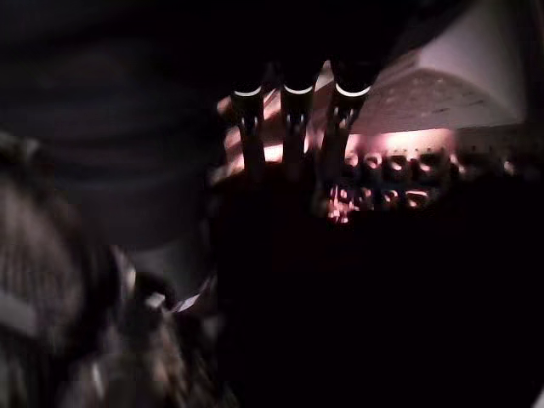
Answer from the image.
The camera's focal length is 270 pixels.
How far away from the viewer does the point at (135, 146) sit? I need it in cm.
~7.1cm
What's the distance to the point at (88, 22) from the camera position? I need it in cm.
~6.3cm
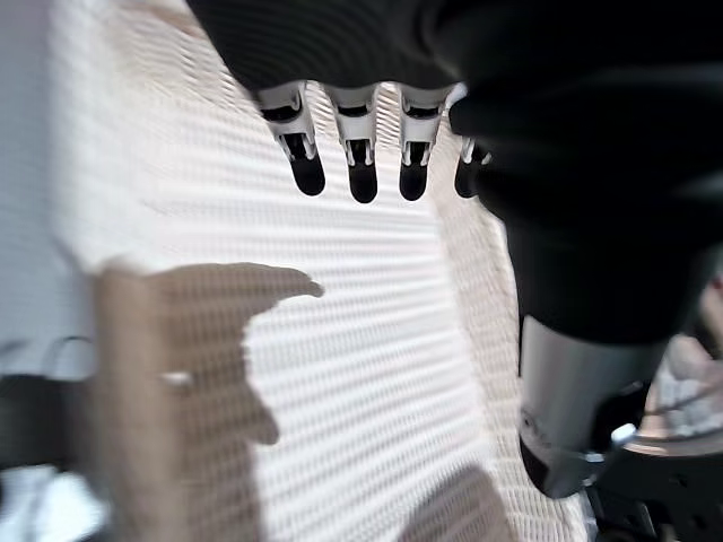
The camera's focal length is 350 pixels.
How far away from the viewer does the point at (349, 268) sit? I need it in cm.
~31.8cm
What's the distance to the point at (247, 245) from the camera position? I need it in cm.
~26.7cm
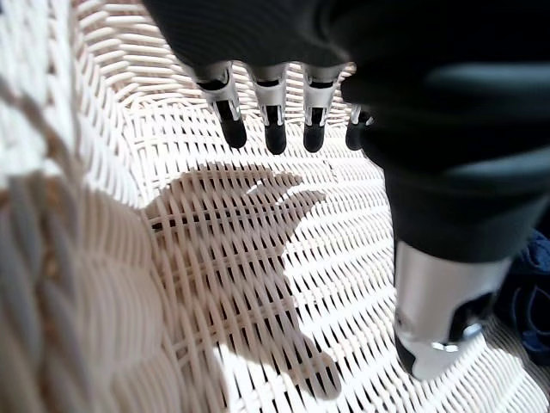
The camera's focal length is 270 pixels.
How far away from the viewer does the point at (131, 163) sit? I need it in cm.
~13.0cm
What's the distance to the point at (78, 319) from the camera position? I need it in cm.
~4.9cm
